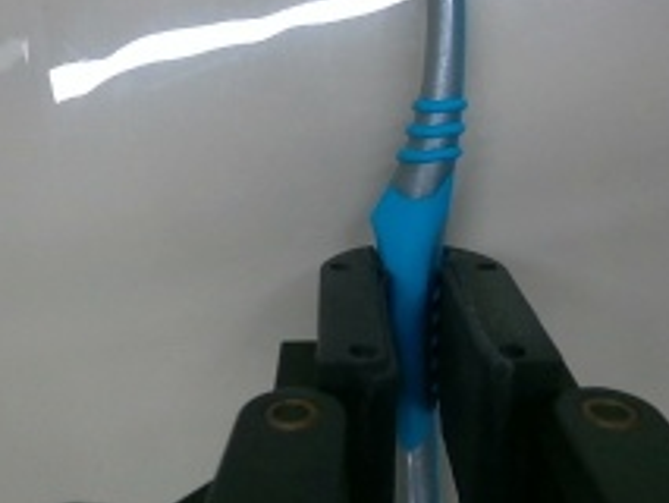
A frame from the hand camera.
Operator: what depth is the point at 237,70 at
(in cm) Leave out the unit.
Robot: 11.4
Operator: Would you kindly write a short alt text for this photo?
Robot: A slim, curved two-tone handle with three raised rings, seen against a pale, shiny surface.
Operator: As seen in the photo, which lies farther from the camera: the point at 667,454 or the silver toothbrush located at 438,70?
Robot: silver toothbrush located at 438,70
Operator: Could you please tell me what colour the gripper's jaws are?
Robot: Black
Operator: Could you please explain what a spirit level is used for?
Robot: A spirit level is used to check whether a surface is perfectly horizontal or vertical.
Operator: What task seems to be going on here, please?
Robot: Gripping a slim handled object
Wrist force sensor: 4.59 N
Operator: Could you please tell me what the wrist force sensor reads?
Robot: 4.59 N
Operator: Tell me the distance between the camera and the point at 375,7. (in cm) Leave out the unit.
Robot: 11.0
